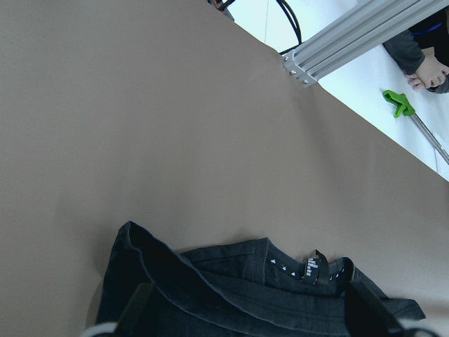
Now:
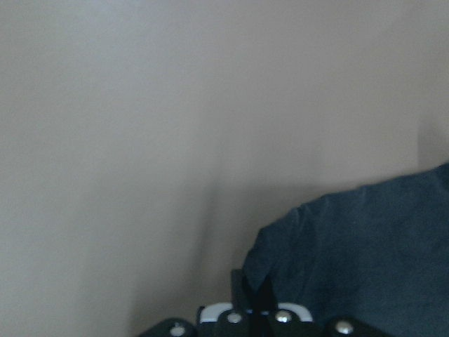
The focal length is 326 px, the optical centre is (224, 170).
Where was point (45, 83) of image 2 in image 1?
out of view
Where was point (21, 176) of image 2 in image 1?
out of view
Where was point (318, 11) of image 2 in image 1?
[168, 101]
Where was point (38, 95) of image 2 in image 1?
out of view
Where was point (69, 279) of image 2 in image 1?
out of view
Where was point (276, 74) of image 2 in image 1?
[127, 153]
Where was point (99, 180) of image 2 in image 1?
out of view
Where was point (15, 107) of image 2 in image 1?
out of view
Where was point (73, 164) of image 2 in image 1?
out of view
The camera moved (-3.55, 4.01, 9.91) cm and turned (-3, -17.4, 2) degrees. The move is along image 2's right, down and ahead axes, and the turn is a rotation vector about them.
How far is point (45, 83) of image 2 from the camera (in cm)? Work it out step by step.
Same point in image 1: out of view, so can't triangulate
Depth ~ 18.4 cm
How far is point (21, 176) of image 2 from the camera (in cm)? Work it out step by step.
Same point in image 1: out of view, so can't triangulate
Depth ~ 16.7 cm
